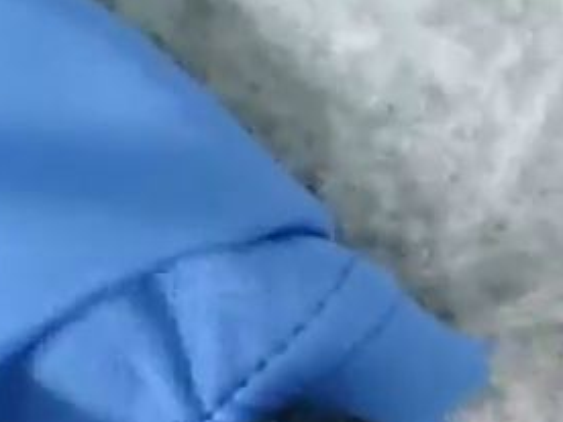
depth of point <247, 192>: 12.1 centimetres.
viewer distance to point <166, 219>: 12.0 centimetres.
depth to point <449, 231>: 13.4 centimetres.
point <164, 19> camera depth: 12.8 centimetres.
